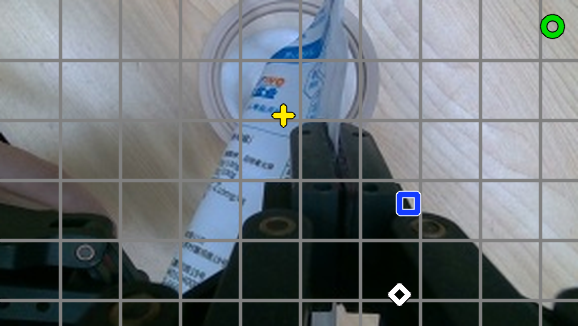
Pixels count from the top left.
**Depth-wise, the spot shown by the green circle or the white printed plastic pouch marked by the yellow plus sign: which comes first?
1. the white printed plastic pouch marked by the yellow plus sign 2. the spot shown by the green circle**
1

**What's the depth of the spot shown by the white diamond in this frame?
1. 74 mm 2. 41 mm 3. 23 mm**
1

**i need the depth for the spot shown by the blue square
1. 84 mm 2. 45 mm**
1

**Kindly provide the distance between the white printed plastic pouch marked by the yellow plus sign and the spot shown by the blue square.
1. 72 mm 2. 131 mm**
1

